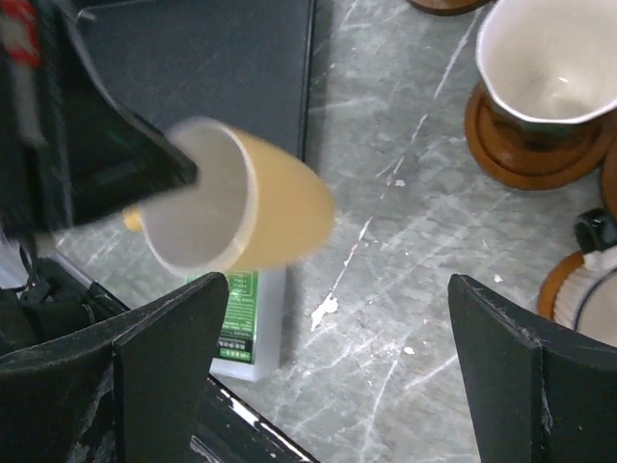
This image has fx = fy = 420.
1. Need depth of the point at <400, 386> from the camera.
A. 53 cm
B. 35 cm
B. 35 cm
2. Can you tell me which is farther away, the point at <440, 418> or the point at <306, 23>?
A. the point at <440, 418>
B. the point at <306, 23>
B. the point at <306, 23>
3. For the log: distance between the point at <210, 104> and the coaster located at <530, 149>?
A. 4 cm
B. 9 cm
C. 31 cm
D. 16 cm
C. 31 cm
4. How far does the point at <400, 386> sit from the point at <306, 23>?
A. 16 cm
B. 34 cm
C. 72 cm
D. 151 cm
B. 34 cm
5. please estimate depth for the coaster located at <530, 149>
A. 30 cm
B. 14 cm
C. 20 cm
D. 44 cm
A. 30 cm
